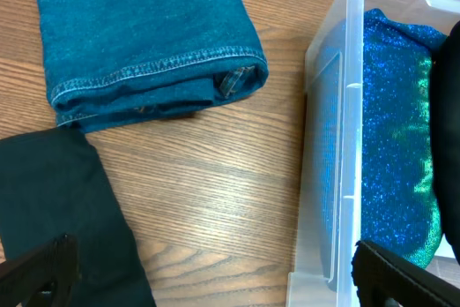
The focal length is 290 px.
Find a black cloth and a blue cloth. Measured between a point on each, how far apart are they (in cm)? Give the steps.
Black cloth: pixel (51, 198), depth: about 25.2 cm
Blue cloth: pixel (153, 54), depth: about 26.0 cm
Difference across the image: about 15.7 cm
Depth difference = 26.0 - 25.2 = 0.8 cm
Distance = sqrt(difference across the image^2 + depth difference^2) = sqrt(15.7^2 + 0.8^2) = 15.7 cm
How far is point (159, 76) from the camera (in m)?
0.255
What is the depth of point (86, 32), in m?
0.275
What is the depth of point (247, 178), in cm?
31.2
